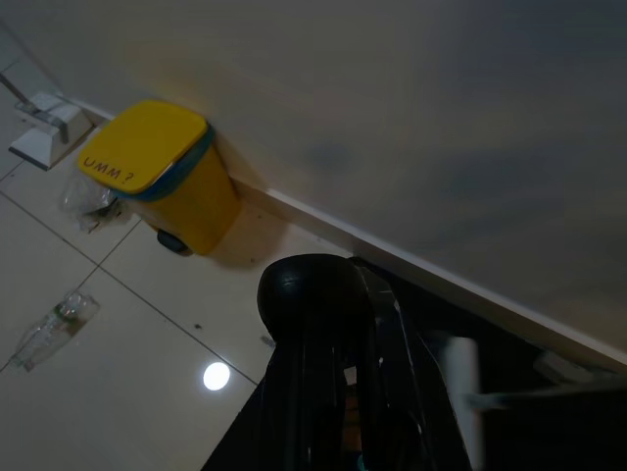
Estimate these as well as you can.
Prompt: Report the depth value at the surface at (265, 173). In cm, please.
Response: 80.2 centimetres

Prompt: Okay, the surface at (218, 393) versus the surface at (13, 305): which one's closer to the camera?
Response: the surface at (218, 393)

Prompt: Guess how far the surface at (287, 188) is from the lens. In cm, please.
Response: 80.1 centimetres

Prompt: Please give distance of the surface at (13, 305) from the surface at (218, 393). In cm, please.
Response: 55.4 centimetres

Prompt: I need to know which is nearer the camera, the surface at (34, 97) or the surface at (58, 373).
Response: the surface at (58, 373)

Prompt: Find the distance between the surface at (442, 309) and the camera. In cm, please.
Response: 74.1 centimetres

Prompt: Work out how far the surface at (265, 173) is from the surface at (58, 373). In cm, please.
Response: 60.6 centimetres

